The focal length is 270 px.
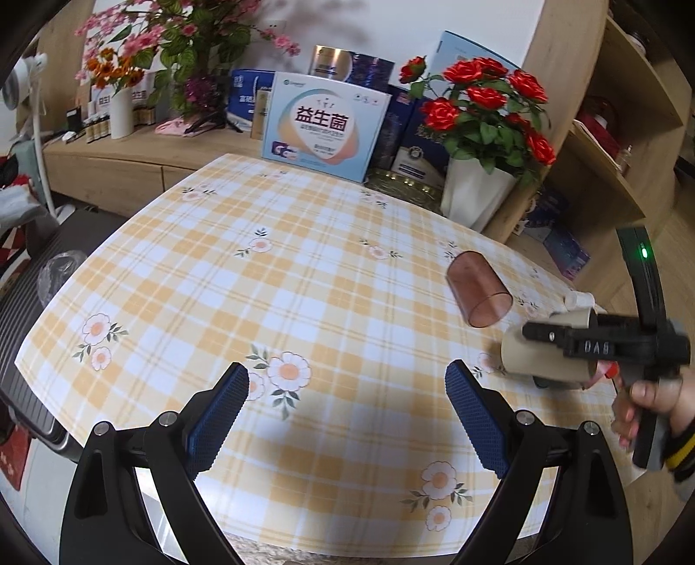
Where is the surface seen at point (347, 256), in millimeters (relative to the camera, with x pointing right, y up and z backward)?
(2, 45, -364)

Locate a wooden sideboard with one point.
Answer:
(130, 160)

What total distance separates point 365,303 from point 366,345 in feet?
0.192

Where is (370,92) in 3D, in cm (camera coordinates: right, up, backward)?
(5.4, 42.6, -46.5)

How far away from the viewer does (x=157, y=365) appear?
18.9 cm

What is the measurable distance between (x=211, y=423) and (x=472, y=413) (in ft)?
0.302

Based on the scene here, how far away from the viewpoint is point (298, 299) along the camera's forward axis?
289 mm

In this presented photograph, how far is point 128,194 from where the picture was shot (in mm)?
591

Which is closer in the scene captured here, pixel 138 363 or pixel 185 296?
pixel 138 363

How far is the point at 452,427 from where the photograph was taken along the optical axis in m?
0.226

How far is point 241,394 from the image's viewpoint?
0.326 feet

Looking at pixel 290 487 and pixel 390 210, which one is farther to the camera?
pixel 390 210

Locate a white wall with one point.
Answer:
(391, 31)

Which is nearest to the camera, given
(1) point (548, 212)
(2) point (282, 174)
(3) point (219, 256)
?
(3) point (219, 256)

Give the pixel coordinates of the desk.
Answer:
(269, 278)

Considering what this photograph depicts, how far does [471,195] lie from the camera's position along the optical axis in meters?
0.522

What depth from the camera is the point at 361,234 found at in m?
0.412

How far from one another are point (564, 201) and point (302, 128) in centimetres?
88.5

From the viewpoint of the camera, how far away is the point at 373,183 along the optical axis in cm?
64.5

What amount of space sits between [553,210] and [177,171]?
46.44 inches
